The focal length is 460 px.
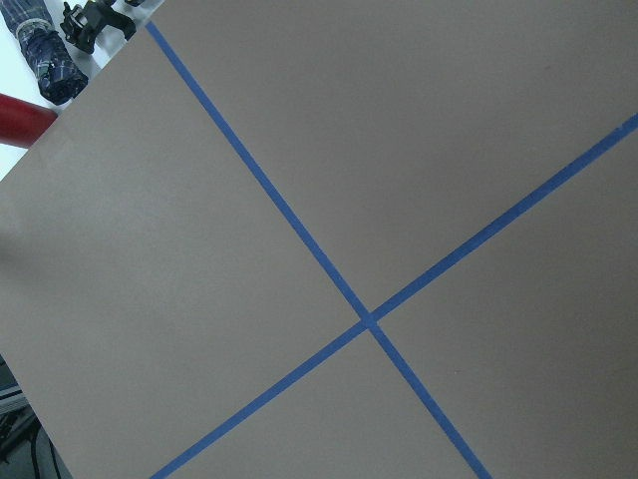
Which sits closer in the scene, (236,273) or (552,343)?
(552,343)

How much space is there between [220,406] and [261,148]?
26.9 cm

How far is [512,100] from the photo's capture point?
15.69 inches

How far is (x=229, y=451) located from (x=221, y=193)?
26.7cm

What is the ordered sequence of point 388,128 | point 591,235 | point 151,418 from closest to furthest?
point 591,235
point 388,128
point 151,418

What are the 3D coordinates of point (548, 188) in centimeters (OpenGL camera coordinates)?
(19.3, 4.6, -39.1)

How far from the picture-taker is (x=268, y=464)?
467 millimetres

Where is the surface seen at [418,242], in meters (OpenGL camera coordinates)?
(0.090, -0.001, -0.422)

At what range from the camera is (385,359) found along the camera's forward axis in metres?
0.432

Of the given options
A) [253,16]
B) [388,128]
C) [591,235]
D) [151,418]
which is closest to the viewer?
[591,235]

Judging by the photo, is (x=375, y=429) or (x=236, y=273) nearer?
(x=375, y=429)

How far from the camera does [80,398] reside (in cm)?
53.2

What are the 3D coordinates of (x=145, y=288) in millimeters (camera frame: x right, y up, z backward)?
(-191, -51, -507)

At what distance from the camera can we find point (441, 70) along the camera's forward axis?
416mm

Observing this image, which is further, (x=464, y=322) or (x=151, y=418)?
(x=151, y=418)

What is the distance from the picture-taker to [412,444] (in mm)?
425

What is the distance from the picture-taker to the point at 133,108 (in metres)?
0.510

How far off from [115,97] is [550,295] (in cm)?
48.7

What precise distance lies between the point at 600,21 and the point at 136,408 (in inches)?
22.92

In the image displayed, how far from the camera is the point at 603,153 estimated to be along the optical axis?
379mm

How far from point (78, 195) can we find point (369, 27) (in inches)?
14.52

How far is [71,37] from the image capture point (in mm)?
595

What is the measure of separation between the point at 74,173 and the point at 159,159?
0.114 metres
